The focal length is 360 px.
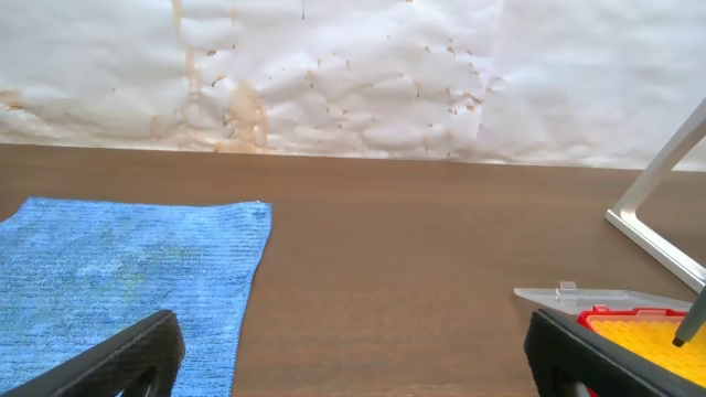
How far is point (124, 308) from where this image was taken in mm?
304

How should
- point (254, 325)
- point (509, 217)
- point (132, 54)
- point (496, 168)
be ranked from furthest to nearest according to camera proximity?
1. point (496, 168)
2. point (132, 54)
3. point (509, 217)
4. point (254, 325)

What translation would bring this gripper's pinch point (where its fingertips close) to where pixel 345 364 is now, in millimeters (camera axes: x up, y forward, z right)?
(-92, 180, 0)

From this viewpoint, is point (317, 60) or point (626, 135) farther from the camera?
point (626, 135)

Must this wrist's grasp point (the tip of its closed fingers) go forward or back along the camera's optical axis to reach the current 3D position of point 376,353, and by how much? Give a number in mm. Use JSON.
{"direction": "forward", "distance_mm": 191}

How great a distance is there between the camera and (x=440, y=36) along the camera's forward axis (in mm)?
547

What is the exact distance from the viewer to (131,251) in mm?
367

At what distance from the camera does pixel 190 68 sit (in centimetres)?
54.5

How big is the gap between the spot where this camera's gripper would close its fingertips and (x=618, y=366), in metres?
0.059

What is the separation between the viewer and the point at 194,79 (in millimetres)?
552

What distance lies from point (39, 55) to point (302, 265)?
0.521 metres

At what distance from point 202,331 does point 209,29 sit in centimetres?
43.5

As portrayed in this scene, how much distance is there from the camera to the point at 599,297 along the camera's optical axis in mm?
354

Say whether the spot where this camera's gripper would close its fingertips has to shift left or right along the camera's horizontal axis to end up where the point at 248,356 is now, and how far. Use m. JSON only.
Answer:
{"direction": "left", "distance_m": 0.076}

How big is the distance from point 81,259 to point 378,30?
48.2 centimetres

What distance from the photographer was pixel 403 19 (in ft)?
1.749

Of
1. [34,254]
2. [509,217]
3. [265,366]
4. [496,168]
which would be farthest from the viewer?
[496,168]

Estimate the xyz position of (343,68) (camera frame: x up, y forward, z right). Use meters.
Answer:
(0.206, 0.560, -0.003)

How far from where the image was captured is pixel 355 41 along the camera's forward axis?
54.4 cm

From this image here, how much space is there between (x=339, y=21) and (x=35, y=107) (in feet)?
1.627

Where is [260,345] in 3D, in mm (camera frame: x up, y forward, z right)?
(-117, 286, -68)

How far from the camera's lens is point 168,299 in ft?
1.036

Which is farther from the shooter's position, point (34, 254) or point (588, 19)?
point (588, 19)

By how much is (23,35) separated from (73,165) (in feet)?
0.643

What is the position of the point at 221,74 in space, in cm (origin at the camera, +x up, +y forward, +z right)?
(19.5, 55.2, -19.3)

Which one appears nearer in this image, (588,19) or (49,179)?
(49,179)

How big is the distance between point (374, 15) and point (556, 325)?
541 millimetres
